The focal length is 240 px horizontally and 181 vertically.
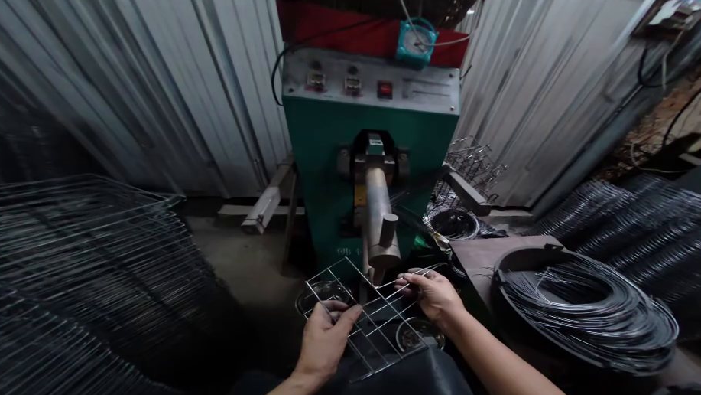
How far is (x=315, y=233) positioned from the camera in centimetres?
80.9

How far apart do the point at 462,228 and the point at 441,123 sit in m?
0.753

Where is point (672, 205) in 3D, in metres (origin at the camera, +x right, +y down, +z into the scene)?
(1.421, 0.028, 0.804)

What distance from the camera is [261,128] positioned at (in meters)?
1.222

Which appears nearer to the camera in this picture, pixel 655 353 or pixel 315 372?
pixel 315 372

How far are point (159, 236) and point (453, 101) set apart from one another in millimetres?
676

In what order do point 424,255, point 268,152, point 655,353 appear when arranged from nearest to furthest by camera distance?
1. point 655,353
2. point 424,255
3. point 268,152

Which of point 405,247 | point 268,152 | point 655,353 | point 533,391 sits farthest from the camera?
point 268,152

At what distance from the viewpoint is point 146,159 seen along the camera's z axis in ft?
4.644

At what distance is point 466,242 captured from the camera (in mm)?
796

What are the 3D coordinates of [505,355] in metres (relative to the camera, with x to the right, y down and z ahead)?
(0.184, 0.253, 0.227)

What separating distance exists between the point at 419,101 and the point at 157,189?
1625 mm

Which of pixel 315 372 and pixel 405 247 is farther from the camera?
pixel 405 247

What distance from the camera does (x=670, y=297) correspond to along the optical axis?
25.76 inches

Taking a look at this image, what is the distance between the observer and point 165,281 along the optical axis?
1.876 feet

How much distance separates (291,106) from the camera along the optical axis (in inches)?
21.06

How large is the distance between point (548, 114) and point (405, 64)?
104.3 cm

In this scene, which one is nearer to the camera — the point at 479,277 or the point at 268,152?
the point at 479,277

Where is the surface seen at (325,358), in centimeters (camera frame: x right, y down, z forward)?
(-3.0, 25.0, 26.3)

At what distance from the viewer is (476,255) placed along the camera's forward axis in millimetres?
714

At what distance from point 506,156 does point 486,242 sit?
2.644 ft

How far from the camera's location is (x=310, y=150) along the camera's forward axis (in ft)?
1.936

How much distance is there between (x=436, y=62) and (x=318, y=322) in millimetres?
667
